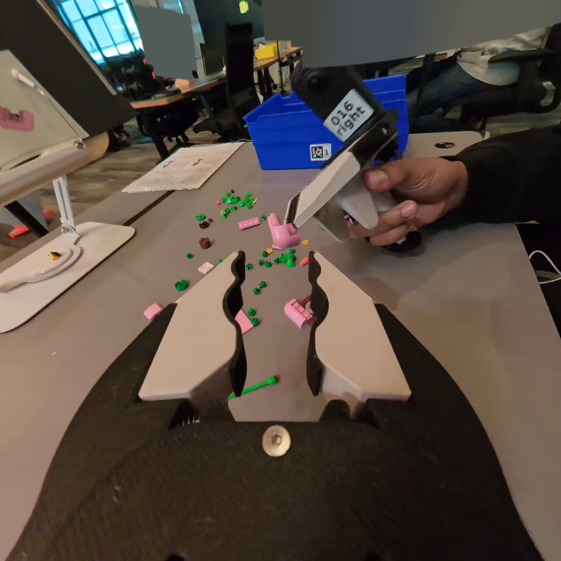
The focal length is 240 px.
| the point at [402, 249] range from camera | 25 cm. |
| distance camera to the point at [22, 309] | 31 cm. |
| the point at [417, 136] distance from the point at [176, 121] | 258 cm. |
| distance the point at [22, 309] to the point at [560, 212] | 66 cm. |
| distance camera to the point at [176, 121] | 233 cm. |
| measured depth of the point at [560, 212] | 26 cm. |
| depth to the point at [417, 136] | 51 cm. |
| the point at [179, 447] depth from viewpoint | 5 cm. |
